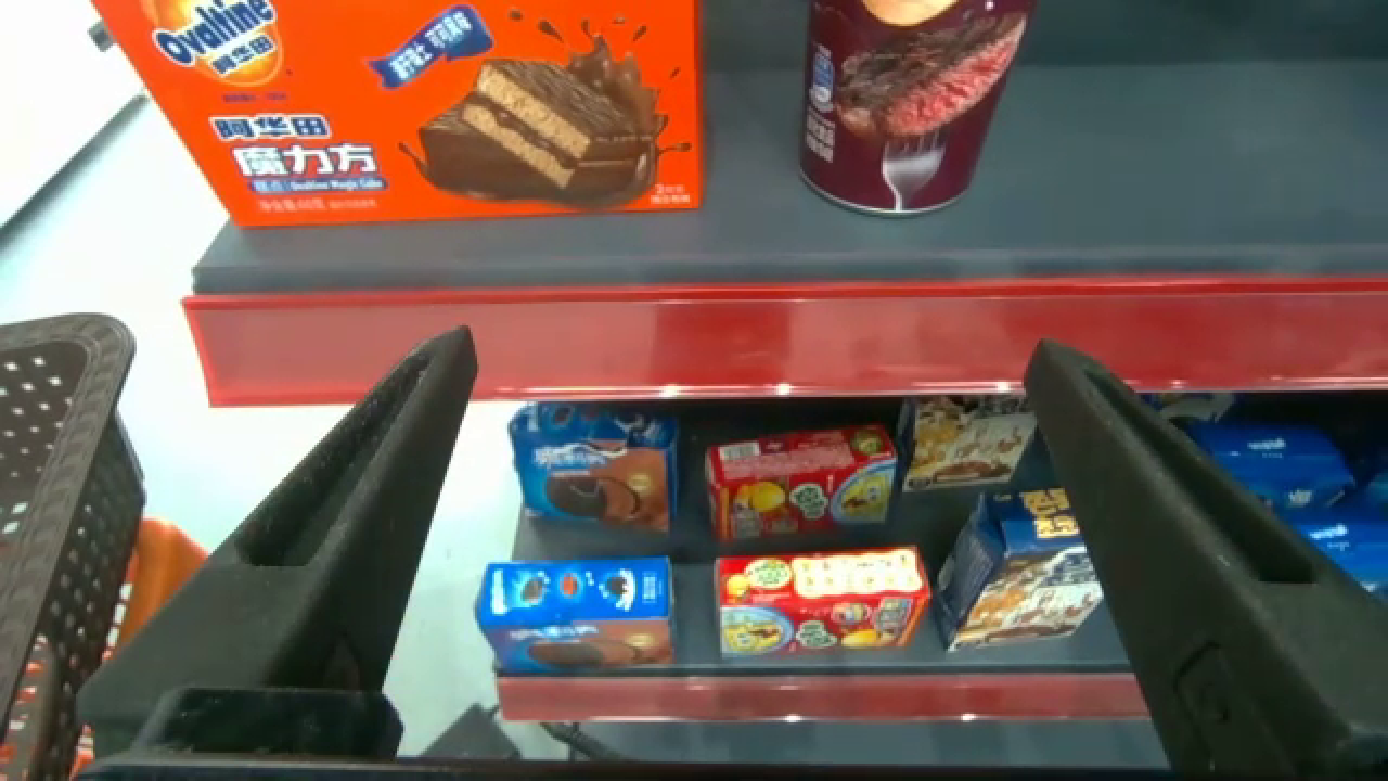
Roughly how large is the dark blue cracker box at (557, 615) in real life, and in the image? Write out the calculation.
Actual size ≈ 13.2 cm
Endpoints: (478, 618), (671, 612)
Apparent size = √((671 - 478)² + (618 - 612)²) = 193 px
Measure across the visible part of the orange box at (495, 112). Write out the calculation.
Actual size ≈ 17.3 cm
Endpoints: (168, 112), (699, 112)
Apparent size = 699 - 168 = 531 px
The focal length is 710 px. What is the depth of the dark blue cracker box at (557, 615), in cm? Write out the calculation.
Distance = focal length × actual size / apparent size = 710 × 13.2 / 193 = 48.6 cm
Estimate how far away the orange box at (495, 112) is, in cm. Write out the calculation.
Distance = focal length × actual size / apparent size = 710 × 17.3 / 531 = 23.1 cm
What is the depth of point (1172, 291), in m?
0.227
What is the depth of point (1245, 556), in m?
0.082
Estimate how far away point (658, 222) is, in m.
0.254
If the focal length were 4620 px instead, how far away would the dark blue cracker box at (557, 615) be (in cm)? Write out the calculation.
Distance = focal length × actual size / apparent size = 4620 × 13.2 / 193 = 316.0 cm
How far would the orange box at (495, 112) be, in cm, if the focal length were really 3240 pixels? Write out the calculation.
Distance = focal length × actual size / apparent size = 3240 × 17.3 / 531 = 105.6 cm
